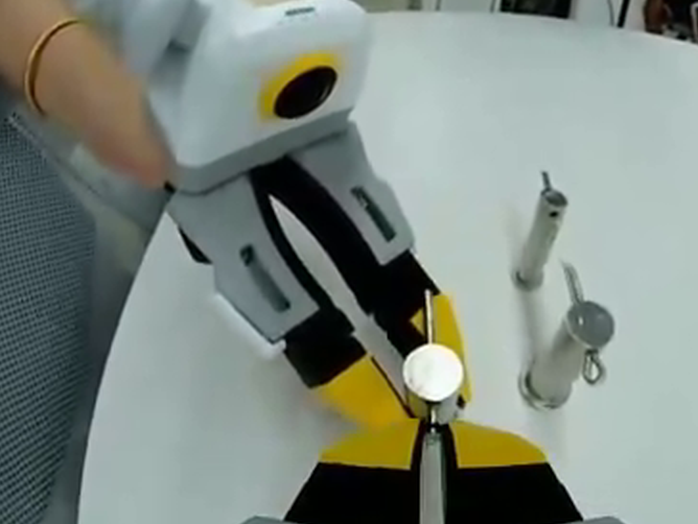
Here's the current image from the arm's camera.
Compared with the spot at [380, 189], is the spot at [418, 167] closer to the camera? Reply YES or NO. NO
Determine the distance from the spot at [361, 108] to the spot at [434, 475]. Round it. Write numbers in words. Twenty-eight centimetres
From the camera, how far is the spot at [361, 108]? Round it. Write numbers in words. Thirty-three centimetres
